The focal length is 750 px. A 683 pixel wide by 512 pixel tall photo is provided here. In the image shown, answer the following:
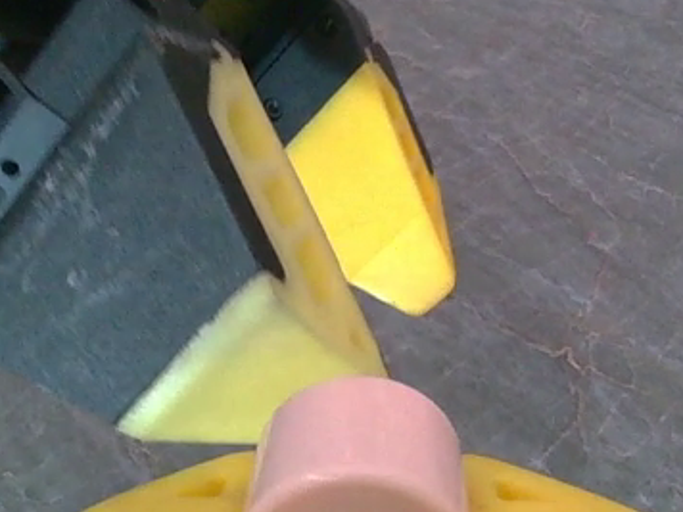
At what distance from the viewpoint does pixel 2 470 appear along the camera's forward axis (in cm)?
29.8

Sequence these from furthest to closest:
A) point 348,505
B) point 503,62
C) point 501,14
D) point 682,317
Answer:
point 501,14
point 503,62
point 682,317
point 348,505

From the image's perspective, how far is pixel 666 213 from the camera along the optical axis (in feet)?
1.199

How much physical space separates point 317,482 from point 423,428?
0.52 inches

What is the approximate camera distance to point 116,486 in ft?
0.954

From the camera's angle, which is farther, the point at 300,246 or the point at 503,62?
the point at 503,62

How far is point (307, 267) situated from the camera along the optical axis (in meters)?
0.113

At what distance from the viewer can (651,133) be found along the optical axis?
407mm

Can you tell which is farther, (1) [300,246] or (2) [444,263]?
(2) [444,263]

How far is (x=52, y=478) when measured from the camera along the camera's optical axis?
294 mm

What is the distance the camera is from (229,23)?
15.9 centimetres

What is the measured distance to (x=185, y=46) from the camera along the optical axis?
0.344 ft

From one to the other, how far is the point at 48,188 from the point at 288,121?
95 millimetres

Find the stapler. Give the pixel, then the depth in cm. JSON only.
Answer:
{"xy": [361, 493], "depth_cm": 6.5}

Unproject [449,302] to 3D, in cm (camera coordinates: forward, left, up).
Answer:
(33.8, -4.9, -2.0)

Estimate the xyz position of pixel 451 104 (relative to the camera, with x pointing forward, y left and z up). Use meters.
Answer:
(0.435, -0.065, 0.089)

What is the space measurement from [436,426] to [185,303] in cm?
4.3

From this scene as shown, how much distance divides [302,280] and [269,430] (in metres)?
0.034
